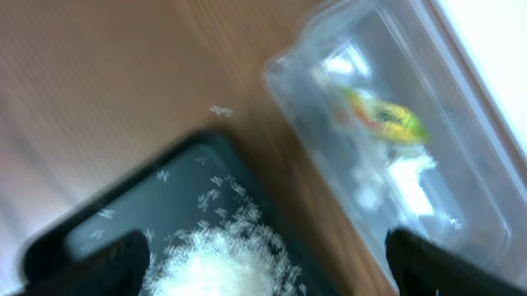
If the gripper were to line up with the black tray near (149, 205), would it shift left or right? Left.
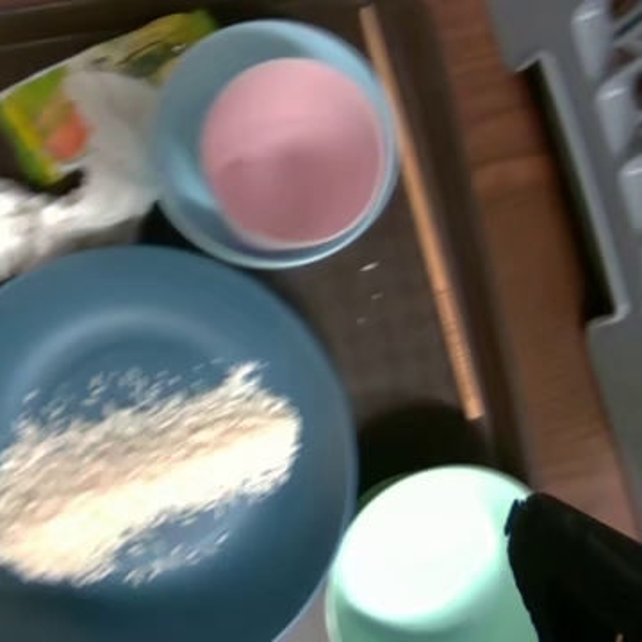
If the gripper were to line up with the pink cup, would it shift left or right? Right.
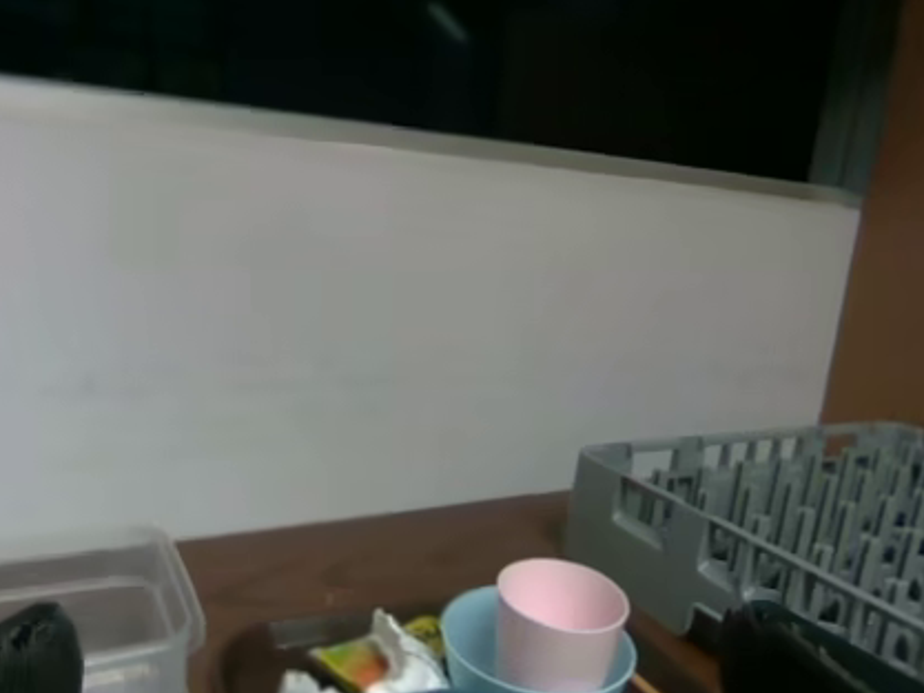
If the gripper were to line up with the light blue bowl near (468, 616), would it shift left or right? Right.
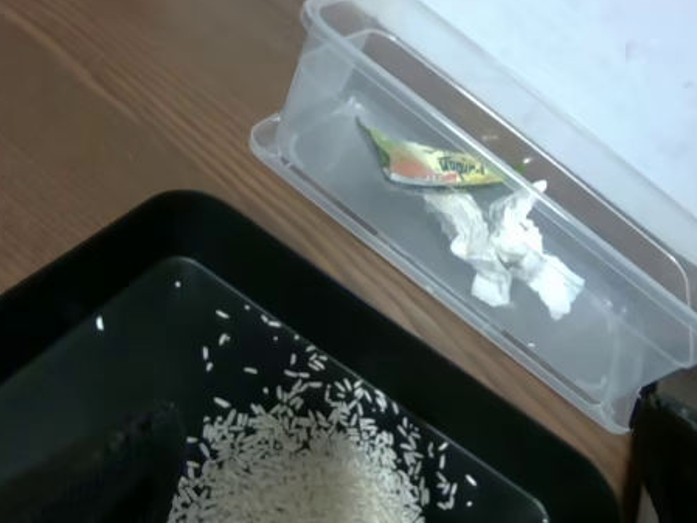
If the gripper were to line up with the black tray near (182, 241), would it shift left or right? Left.
